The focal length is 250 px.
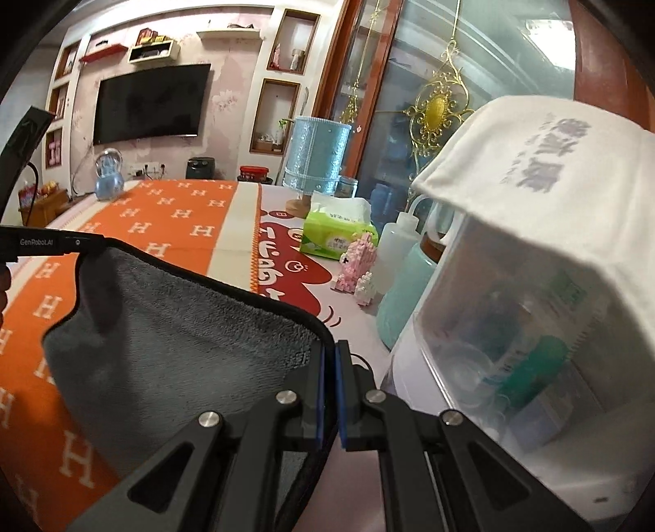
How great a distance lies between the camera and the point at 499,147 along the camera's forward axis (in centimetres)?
8.6

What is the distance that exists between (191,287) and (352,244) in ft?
0.835

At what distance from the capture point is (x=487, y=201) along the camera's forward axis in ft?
0.265

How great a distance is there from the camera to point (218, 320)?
15.0 cm

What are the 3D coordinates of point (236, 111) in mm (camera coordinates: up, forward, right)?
(1367, 1564, -743)

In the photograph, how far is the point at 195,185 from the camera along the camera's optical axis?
694 mm

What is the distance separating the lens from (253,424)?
61 millimetres

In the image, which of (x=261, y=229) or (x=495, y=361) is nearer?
(x=495, y=361)

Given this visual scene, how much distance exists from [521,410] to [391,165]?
0.593 metres

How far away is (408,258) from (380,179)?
0.434 metres

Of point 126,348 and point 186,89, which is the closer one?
point 126,348

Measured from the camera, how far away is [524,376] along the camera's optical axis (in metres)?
0.124

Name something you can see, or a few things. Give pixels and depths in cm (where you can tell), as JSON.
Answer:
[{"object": "white cloth", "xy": [561, 211]}, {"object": "towel", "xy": [172, 340], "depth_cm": 17.8}]

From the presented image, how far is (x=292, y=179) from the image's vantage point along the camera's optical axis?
1.838 ft

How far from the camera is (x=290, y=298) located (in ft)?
1.117

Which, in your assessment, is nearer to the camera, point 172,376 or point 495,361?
point 495,361

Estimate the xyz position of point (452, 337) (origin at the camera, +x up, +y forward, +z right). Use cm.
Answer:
(-3.5, 13.9, 7.7)

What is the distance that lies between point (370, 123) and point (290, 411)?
31.46 inches
